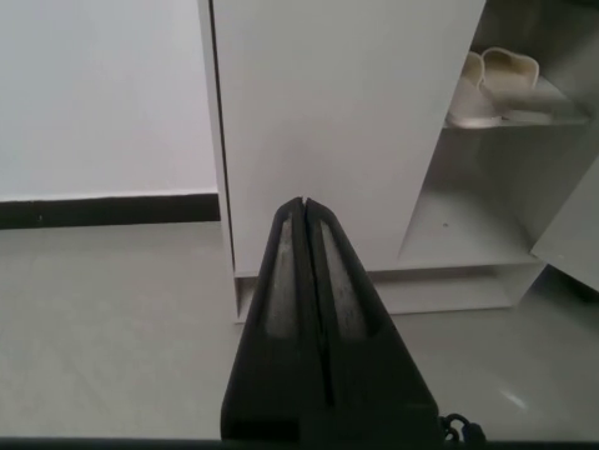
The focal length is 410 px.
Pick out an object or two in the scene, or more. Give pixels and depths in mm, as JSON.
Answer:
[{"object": "floor", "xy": [60, 325], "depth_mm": 639}]

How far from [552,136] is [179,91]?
554 millimetres

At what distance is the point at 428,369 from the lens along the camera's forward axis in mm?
646

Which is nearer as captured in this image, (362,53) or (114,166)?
(362,53)

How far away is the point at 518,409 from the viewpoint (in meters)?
0.617

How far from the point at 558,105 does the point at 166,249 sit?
65.3 centimetres

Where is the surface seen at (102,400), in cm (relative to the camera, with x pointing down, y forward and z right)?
(25.5, 56.7, -28.7)

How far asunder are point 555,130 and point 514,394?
0.390 metres

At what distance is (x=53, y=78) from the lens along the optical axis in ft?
1.925

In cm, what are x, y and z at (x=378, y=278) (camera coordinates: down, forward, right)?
(9.2, 71.7, 13.4)

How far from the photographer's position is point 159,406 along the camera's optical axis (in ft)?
1.868

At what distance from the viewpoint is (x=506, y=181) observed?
716mm

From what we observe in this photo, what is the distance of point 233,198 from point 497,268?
51.8cm

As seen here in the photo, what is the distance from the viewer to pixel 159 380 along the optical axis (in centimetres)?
59.4

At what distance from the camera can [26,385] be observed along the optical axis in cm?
57.2

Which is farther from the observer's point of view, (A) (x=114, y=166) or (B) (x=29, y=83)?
(A) (x=114, y=166)

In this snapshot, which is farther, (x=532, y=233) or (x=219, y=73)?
(x=532, y=233)

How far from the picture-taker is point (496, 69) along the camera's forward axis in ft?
1.871
